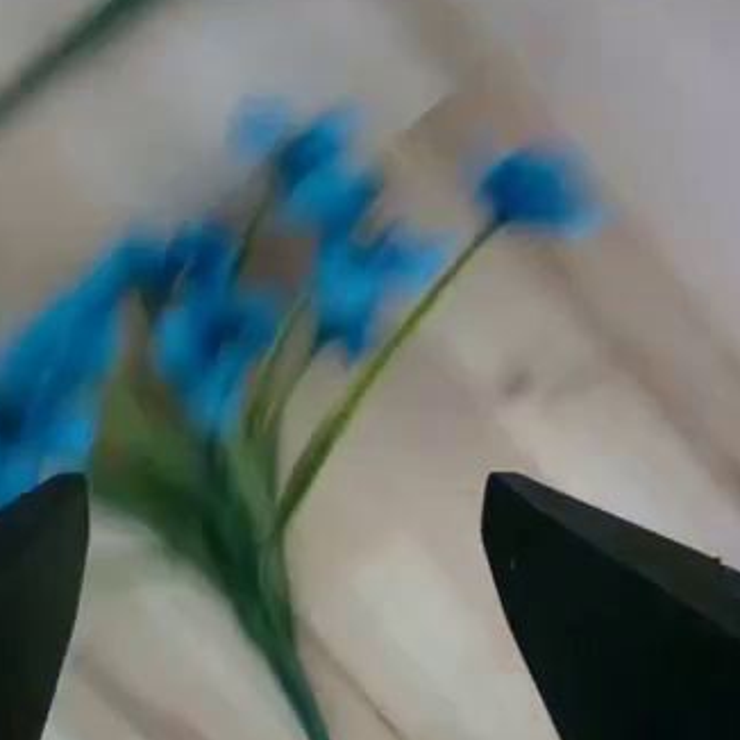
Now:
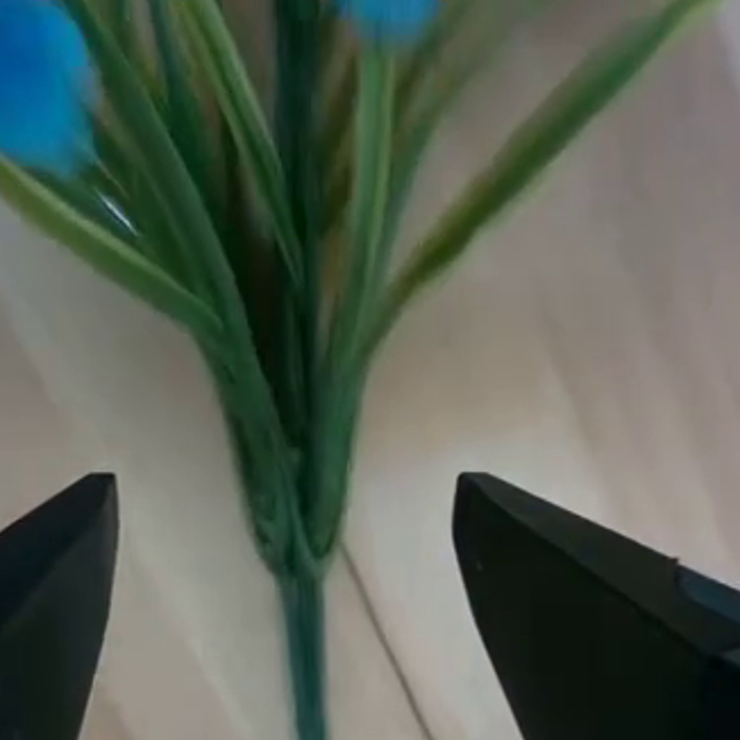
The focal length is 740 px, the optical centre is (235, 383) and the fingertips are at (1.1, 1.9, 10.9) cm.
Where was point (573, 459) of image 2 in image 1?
[425, 566]
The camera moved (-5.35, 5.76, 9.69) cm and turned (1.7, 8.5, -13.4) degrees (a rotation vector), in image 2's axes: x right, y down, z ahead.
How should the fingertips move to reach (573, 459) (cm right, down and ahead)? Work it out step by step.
Same point in image 1: (425, 566)
Lens distortion: small
Corrected for the turn = (425, 566) rotated by (-1.7, -8.5, 13.4) degrees = (265, 611)
Shift in x = 265 - 573 = -308 px
Pixels from centre = 265 - 235 = 30 px
Depth = (focal length * move right - pixels from centre * move ahead) / shift = (740 * (-5.35) - 30 * 9.69) / (-308) = (-3959 - 290.7) / (-308) = -4249.7 / (-308) = 13.8 cm
Right of the camera = (x - centre x) * depth / focal length = (573 - 235) * 13.8 / 740 = 6.3 cm
Down from the camera = (y - centre y) * depth / focal length = (459 - 383) * 13.8 / 740 = 1.4 cm
From the fingertips = (right, down, depth) - fingertips = (6.3, 1.4, 13.8) - (1.1, 1.9, 10.9) = (5.2, -0.5, 2.9) cm
Is that point where the fingertips would close? no
